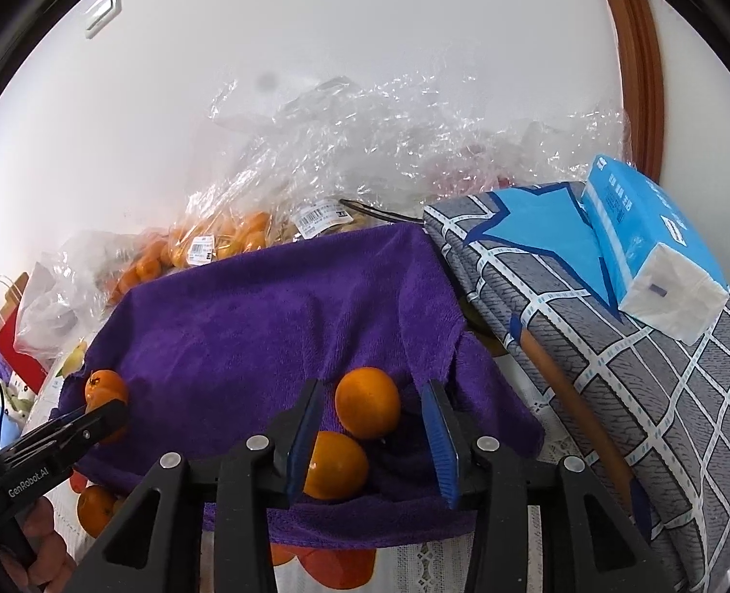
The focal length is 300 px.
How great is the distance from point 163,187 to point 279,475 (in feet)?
1.608

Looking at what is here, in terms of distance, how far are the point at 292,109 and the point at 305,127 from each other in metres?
0.035

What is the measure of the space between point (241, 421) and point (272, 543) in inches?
3.04

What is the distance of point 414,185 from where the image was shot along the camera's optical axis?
287 mm

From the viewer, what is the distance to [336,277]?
0.796 feet

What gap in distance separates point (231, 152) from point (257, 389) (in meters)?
0.328

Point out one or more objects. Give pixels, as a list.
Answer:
- checked grey cloth (633, 369)
- blue tissue pack (652, 243)

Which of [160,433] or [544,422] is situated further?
[160,433]

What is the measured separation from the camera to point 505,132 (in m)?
0.302

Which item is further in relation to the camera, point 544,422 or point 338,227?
point 338,227

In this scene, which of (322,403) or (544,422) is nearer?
(322,403)

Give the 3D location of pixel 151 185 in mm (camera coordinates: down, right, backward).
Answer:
(-188, -351, -372)

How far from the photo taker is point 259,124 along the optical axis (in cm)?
32.6

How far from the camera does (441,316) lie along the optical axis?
0.150 metres

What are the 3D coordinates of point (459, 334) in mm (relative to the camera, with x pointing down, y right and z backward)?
(18, 45, -135)

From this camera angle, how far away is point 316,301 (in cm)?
22.9

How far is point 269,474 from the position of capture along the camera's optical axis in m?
0.064

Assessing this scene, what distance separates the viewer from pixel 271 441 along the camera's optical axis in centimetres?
7.4
